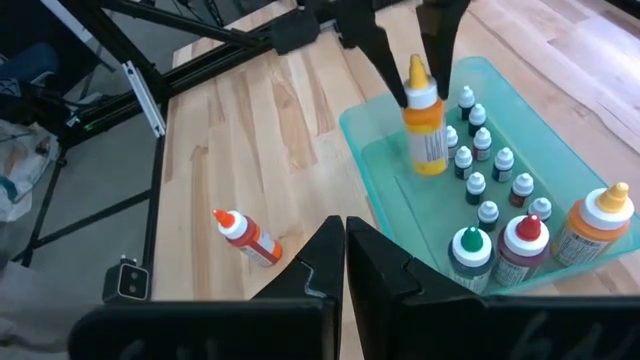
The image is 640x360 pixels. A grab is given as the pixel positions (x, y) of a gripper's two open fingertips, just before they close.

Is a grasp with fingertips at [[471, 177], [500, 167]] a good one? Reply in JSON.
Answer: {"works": false, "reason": "finger_hits_object"}

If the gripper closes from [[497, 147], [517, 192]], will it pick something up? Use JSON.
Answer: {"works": false, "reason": "blocked"}

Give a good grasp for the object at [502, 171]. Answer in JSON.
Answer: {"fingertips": [[487, 174], [517, 164]]}

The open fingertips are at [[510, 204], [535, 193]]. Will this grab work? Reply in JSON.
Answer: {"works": true}

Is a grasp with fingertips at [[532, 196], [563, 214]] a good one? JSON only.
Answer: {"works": false, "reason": "finger_hits_object"}

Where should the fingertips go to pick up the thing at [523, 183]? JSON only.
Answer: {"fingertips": [[497, 184], [543, 207]]}

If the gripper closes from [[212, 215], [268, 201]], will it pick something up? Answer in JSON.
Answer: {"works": false, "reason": "slips"}

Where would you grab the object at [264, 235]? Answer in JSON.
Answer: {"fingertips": [[209, 234], [266, 223]]}

